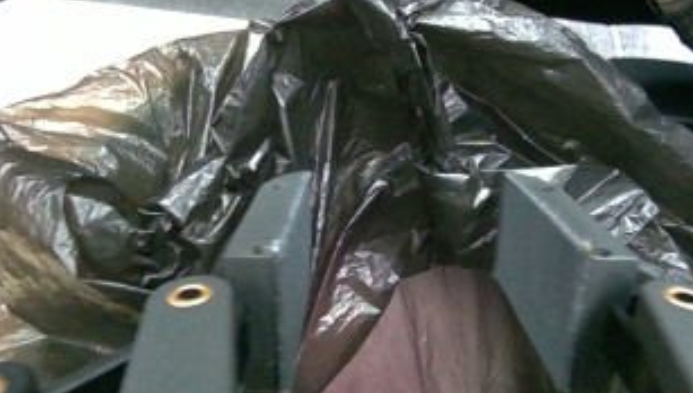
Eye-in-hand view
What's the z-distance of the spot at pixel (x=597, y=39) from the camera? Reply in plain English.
Looks like 1431 mm.
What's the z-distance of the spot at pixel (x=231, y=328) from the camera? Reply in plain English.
Looks like 62 mm.
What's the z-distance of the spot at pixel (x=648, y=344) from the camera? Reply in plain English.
Looks like 61 mm.
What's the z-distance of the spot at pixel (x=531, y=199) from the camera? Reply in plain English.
Looks like 92 mm.
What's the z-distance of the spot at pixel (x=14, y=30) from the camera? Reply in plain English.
Looks like 561 mm.
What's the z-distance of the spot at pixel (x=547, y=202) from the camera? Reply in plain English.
Looks like 89 mm.
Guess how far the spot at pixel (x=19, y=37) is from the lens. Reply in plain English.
Its depth is about 553 mm.
